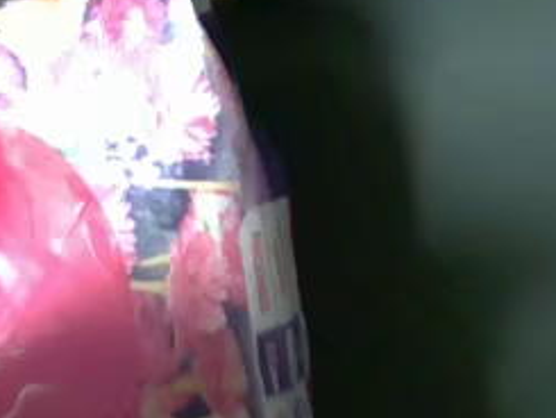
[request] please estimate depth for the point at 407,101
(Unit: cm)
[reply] 14.2 cm
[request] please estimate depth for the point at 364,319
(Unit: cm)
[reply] 14.6 cm
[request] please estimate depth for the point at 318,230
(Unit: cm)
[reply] 14.5 cm
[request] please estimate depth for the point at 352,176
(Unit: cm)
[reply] 14.4 cm
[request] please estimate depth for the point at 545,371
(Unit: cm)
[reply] 14.6 cm
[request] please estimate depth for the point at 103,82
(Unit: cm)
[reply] 9.3 cm
